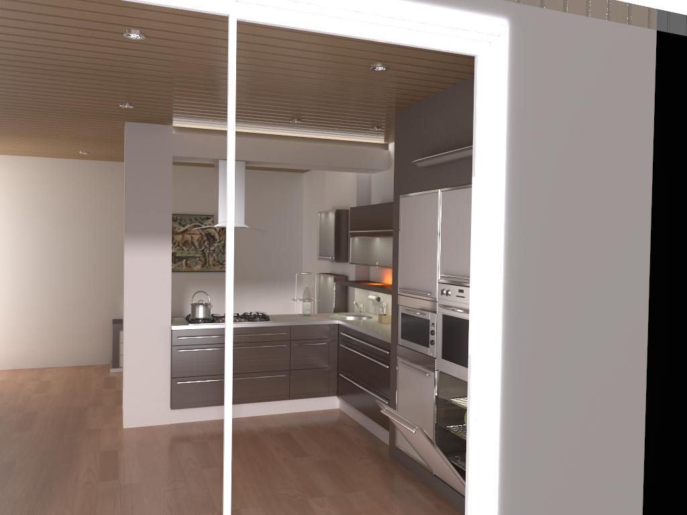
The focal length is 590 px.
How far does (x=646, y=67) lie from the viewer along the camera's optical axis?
2.79 m

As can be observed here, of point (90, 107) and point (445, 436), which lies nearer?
point (445, 436)

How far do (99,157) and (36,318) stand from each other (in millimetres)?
2225

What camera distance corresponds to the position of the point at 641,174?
2795 millimetres

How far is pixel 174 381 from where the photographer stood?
17.5 ft

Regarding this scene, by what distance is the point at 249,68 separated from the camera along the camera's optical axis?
3.53 metres

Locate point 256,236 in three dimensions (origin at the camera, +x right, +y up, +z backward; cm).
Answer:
(-126, 31, -862)

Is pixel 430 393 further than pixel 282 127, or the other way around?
pixel 282 127

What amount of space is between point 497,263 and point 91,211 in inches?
261

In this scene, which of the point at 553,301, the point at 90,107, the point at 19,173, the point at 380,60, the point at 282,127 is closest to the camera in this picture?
the point at 553,301

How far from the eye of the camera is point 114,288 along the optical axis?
7.94 meters

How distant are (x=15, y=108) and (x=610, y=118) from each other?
4363 millimetres

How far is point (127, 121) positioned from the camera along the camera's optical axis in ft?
17.0

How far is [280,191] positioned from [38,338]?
3771 millimetres

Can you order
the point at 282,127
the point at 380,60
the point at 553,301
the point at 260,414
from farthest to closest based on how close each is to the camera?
the point at 260,414
the point at 282,127
the point at 380,60
the point at 553,301

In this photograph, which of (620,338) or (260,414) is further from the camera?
(260,414)

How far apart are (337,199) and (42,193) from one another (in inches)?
150

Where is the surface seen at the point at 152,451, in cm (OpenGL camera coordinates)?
(-151, -153, -470)

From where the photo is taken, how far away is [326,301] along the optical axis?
274 inches

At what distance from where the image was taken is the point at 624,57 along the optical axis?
8.99 ft

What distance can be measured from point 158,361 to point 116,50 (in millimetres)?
2986

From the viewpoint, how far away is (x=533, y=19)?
2.55 meters

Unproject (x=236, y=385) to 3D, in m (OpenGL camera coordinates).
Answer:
(-1.00, -1.20, -5.54)
